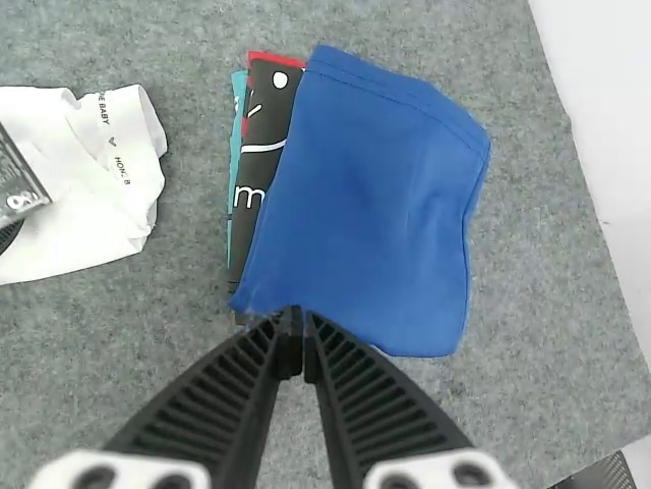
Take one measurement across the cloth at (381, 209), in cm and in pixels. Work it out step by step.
Actual size ≈ 12.9 cm
Edges: (276, 176), (464, 236)
Size in pixels = √((464 - 276)² + (236 - 176)²) = 197 px
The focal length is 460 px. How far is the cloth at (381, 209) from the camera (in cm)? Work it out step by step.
Depth = focal length · actual size / size in pixels = 460 · 12.9 / 197 = 30.1 cm
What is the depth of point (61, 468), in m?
0.068
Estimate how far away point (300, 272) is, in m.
0.271
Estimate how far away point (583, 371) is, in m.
0.404
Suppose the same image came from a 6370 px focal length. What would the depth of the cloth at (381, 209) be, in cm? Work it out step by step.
Depth = focal length · actual size / size in pixels = 6370 · 12.9 / 197 = 417.1 cm
